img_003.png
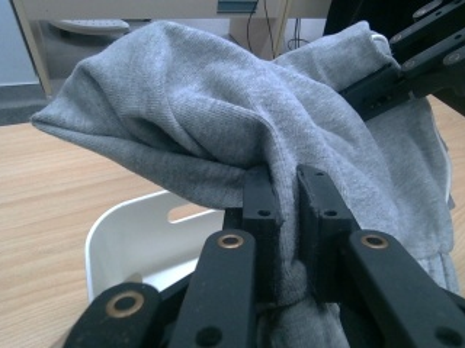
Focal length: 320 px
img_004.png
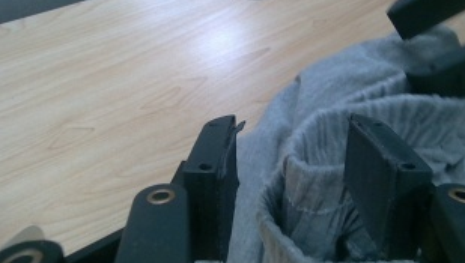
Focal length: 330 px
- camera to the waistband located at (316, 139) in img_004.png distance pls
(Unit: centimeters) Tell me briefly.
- 12.4 centimetres from the camera.
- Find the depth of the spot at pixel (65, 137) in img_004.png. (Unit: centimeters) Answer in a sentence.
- The camera is 24.8 centimetres from the spot at pixel (65, 137) in img_004.png.
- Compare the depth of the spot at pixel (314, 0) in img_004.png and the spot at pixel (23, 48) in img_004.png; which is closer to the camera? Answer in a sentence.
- The spot at pixel (23, 48) in img_004.png is closer.
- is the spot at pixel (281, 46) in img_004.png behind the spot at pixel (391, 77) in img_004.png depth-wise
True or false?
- True.
